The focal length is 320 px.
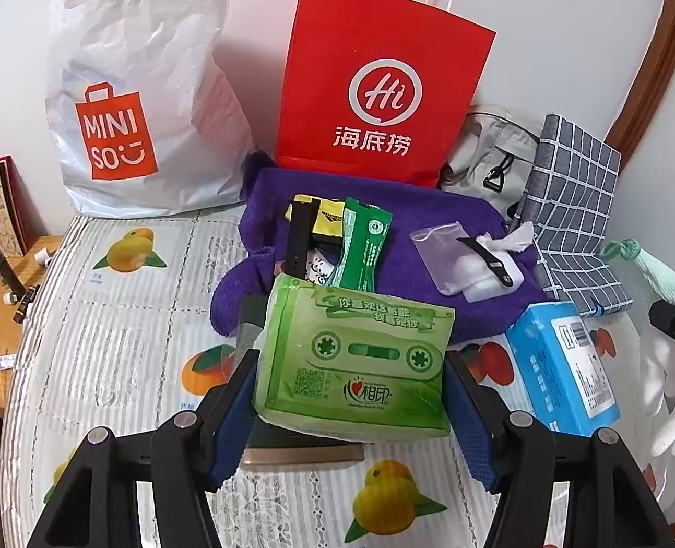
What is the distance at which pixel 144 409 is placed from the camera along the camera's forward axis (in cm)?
21.1

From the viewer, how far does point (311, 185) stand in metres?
0.390

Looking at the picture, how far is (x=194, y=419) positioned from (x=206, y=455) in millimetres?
12

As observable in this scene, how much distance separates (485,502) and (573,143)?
1.532ft

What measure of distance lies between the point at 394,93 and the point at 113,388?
41.2 centimetres

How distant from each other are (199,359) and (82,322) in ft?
0.443

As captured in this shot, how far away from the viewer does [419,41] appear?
0.273 m

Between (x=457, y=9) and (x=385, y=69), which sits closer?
(x=385, y=69)

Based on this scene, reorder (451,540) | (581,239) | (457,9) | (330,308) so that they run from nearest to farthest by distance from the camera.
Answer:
1. (330,308)
2. (451,540)
3. (457,9)
4. (581,239)

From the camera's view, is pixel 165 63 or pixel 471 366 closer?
pixel 165 63

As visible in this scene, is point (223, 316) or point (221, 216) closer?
point (223, 316)

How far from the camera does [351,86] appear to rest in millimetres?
313

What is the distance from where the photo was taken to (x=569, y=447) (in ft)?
0.198

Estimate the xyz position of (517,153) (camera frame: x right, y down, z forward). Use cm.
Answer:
(26.4, -17.8, 39.6)

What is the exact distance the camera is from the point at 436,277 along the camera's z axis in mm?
350

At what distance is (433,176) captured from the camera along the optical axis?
42.1cm

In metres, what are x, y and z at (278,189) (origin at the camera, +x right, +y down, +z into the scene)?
(-0.072, -0.102, 0.374)

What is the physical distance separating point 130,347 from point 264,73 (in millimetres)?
385

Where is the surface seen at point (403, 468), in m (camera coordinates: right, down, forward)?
(0.052, 0.160, 0.225)

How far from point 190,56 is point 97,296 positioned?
24.3 centimetres

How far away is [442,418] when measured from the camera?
0.334 ft

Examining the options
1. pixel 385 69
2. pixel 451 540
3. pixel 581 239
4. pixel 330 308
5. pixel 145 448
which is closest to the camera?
pixel 145 448

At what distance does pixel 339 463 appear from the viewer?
174mm
